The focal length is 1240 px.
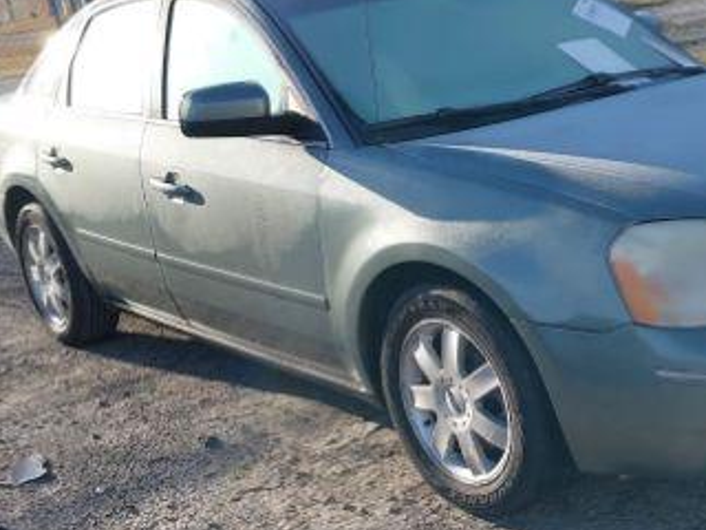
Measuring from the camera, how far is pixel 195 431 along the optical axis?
15.9ft

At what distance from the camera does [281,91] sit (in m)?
4.26

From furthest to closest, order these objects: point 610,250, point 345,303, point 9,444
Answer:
point 9,444 → point 345,303 → point 610,250

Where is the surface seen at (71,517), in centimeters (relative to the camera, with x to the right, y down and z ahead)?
(-93, 84, 423)

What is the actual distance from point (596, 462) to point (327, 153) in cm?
134

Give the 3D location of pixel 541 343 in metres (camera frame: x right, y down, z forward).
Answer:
(0.51, 0.21, 3.30)

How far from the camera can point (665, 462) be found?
321 centimetres

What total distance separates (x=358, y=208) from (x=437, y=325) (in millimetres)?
449

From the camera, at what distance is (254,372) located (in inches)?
216

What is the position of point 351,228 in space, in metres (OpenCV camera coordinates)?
(0.00, -0.11, 3.86)

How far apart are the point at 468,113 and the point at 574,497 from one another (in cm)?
128

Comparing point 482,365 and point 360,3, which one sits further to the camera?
point 360,3

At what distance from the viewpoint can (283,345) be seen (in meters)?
4.42

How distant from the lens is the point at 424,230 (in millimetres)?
3573

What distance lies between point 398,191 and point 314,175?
404mm

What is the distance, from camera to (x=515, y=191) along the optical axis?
3437mm

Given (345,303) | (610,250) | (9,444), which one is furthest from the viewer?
(9,444)

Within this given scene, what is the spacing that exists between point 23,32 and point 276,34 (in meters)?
46.3

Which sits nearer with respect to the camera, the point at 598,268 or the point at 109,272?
the point at 598,268

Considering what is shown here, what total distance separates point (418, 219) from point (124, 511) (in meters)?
1.48

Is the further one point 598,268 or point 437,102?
point 437,102

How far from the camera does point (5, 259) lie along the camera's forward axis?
8.40 metres

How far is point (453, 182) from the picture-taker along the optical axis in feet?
11.8
